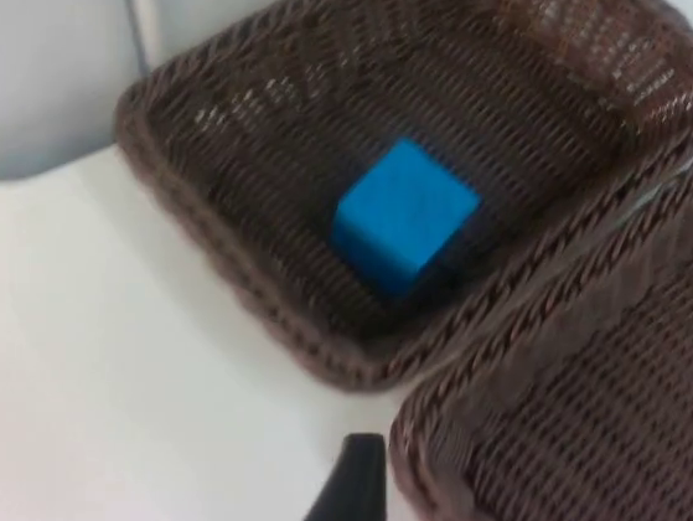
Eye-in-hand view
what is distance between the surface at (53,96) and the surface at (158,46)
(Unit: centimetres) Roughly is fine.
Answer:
6 centimetres
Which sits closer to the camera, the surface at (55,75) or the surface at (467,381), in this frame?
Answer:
The surface at (467,381)
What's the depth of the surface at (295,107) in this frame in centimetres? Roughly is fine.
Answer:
43 centimetres
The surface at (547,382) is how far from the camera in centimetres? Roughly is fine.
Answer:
38 centimetres
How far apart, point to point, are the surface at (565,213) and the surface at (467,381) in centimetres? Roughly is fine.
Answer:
10 centimetres
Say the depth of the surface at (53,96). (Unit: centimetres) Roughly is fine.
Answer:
42 centimetres
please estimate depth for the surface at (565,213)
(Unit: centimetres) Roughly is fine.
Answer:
37 centimetres
